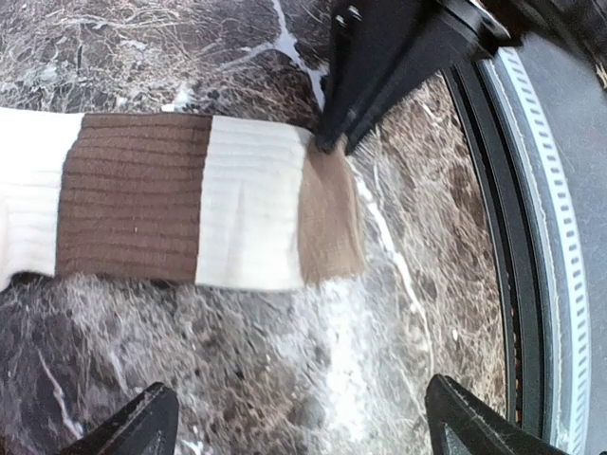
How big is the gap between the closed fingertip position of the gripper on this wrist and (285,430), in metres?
0.046

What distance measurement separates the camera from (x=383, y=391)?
0.453 feet

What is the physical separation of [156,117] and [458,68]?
0.208m

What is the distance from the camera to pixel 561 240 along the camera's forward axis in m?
0.195

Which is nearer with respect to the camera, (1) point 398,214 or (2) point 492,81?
(1) point 398,214

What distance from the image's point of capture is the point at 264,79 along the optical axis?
15.5 cm

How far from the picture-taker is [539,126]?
216 mm

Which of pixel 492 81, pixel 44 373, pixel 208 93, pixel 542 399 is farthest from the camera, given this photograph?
pixel 492 81

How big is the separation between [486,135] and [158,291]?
220 mm

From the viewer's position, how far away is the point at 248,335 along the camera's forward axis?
0.128m

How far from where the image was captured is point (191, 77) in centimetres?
14.4

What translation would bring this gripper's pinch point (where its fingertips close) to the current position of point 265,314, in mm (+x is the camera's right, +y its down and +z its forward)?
(-15, -19, 39)

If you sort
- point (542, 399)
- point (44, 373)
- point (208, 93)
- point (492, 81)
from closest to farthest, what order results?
1. point (44, 373)
2. point (208, 93)
3. point (542, 399)
4. point (492, 81)

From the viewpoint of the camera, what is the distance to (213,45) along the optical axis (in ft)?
0.496

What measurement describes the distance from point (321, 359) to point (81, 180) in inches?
5.05

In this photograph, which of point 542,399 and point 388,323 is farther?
point 542,399

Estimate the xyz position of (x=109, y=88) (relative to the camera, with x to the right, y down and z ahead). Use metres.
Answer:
(-0.091, -0.069, 0.132)

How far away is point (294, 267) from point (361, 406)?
0.073 m

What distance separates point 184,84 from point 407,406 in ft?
0.634

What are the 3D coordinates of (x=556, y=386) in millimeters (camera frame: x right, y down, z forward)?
(196, 118, 169)

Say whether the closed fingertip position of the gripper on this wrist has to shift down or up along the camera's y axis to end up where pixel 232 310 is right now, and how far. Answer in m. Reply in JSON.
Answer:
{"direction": "up", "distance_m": 0.021}

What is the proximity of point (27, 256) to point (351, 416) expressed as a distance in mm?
158

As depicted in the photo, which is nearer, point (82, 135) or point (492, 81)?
point (82, 135)

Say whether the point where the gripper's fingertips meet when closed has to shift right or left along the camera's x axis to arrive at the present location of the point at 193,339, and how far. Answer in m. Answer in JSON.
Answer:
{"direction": "left", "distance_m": 0.044}

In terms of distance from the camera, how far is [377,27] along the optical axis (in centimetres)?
10.0

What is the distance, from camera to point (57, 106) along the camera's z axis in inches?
4.83

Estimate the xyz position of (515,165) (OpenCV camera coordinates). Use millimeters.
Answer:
(159, -46, 196)
